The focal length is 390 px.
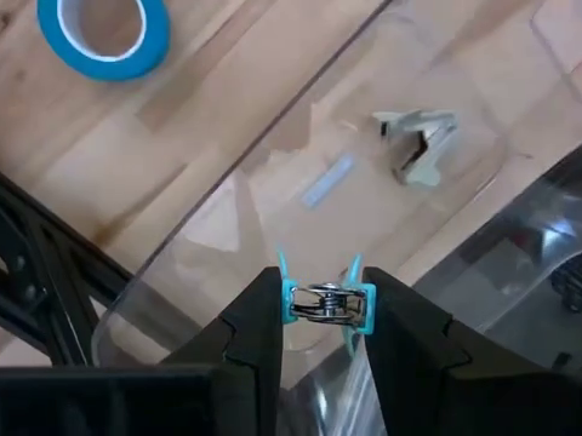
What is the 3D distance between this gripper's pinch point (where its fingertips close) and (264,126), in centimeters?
16.4

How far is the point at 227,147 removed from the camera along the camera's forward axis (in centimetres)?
25.3

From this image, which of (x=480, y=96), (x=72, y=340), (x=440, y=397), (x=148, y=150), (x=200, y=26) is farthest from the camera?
(x=480, y=96)

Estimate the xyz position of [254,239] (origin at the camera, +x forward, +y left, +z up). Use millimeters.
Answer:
(278, 26, -15)

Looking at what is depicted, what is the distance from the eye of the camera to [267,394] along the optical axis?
72 millimetres

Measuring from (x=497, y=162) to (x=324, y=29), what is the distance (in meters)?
0.157

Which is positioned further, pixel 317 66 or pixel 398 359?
pixel 317 66

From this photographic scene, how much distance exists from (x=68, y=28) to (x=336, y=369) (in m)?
0.291

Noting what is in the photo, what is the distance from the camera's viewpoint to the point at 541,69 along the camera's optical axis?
26.6 cm

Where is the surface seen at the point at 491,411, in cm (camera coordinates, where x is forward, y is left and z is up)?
(4.7, -2.4, -2.3)

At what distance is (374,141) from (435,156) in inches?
1.61

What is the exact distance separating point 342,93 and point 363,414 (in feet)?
0.730

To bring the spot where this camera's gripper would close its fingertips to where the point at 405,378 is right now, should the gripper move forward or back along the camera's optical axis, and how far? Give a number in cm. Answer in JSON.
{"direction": "back", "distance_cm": 3.9}

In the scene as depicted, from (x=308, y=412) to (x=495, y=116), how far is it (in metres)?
0.254

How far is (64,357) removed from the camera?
19.9cm

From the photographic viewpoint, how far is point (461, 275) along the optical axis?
1.041 ft

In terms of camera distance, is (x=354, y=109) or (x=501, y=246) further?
(x=501, y=246)

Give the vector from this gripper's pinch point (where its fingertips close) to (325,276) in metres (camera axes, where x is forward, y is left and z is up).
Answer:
(0.187, -0.018, -0.024)

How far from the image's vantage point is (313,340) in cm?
31.8

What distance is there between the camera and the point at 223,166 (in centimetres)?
25.7

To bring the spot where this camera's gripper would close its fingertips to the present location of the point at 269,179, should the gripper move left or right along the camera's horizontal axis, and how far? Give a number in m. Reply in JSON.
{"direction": "left", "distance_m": 0.022}

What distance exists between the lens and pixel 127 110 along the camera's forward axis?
23.5 cm

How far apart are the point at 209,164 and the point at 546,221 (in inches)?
10.33

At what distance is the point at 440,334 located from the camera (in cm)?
6.8

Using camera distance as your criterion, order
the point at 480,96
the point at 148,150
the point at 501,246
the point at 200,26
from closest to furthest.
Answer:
the point at 200,26, the point at 148,150, the point at 480,96, the point at 501,246

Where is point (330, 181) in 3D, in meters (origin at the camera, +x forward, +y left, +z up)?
(0.271, -0.027, 0.025)
